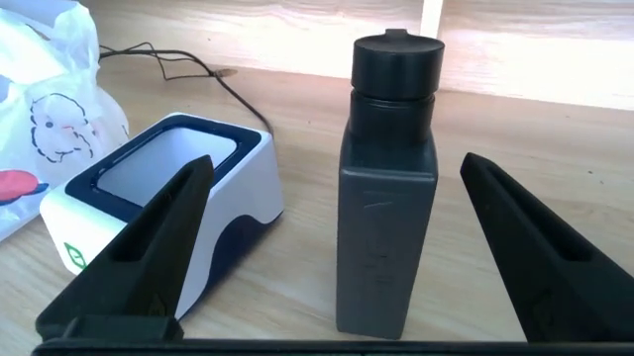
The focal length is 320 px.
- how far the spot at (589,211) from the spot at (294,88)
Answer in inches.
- 14.4 in
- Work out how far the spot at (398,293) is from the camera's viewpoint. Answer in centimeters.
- 13.9 cm
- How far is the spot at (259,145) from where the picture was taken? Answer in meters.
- 0.196 m
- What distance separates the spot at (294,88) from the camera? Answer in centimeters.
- 47.4 cm
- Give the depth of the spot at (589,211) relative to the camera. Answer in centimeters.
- 24.0 cm
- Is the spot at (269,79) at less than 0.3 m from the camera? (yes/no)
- no
